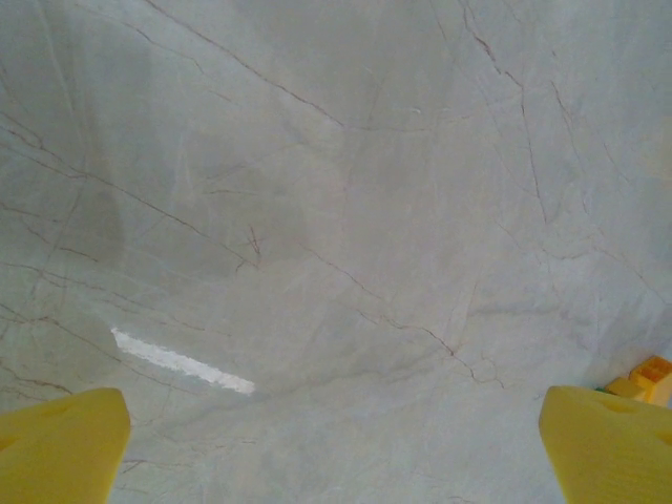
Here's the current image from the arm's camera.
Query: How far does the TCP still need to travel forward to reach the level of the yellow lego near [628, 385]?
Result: approximately 13.2 cm
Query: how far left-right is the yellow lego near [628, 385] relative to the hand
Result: 19.3 cm to the right
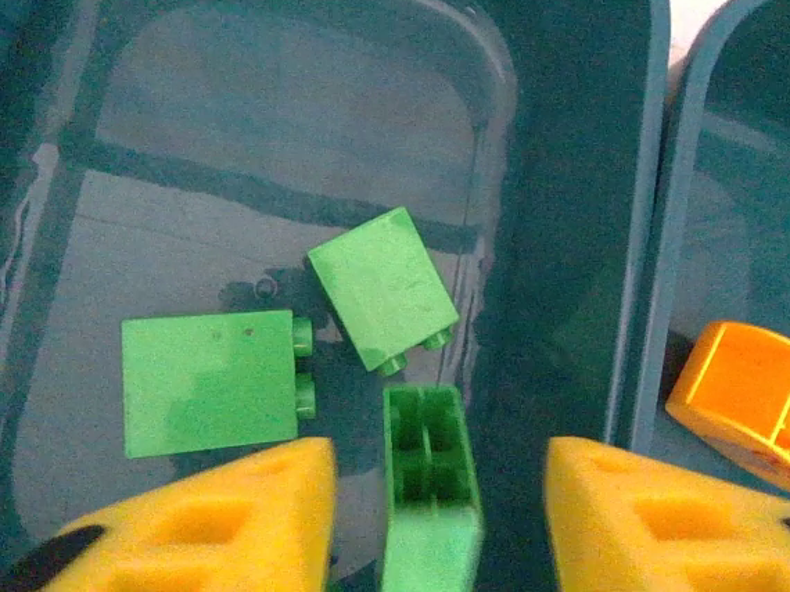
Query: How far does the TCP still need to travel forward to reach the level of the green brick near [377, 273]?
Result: approximately 6.8 cm
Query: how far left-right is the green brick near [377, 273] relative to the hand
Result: 1.7 cm to the left
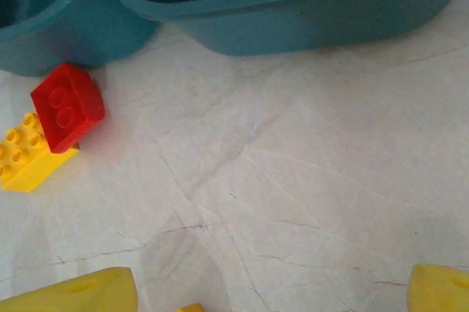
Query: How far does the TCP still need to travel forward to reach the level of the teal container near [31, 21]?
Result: approximately 11.7 cm
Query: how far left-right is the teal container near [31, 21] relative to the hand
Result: 11.4 cm to the left
